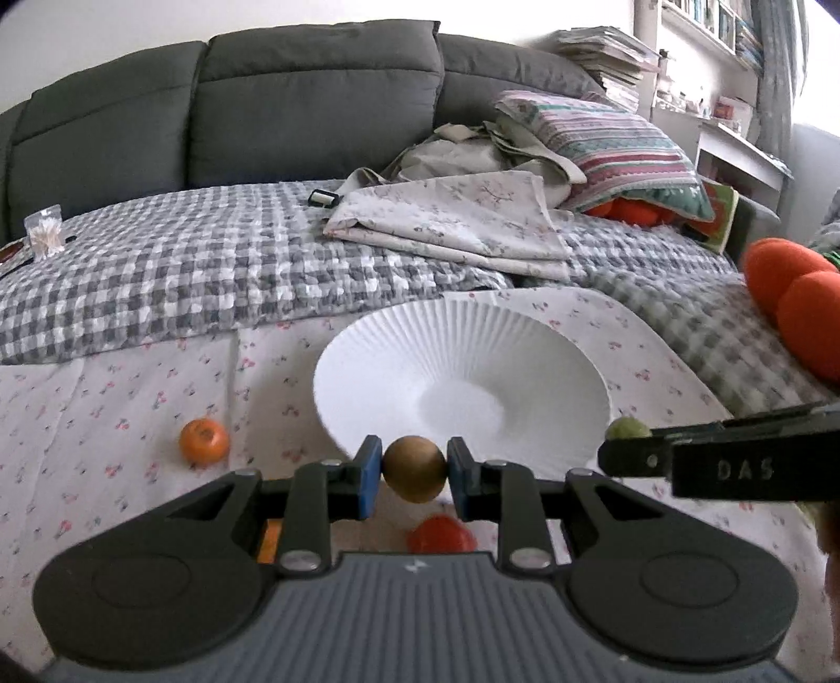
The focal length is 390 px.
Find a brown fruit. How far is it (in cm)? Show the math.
Pixel: (412, 461)
Edges: (390, 444), (439, 493)
Size in the image = sqrt((439 - 390)**2 + (493 - 444)**2) = 69 px
Physical size ~ 2.4 cm
Distance from the camera = focal length * physical size / size in the image = 390 * 2.4 / 69 = 13.6 cm
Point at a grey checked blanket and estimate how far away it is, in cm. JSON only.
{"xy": [193, 261], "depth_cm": 38.0}
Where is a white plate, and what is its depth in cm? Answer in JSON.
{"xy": [439, 368], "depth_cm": 33.3}
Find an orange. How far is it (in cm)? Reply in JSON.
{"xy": [205, 442], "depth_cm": 23.6}
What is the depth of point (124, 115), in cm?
61.0
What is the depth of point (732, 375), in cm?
29.2
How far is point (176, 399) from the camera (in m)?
0.292
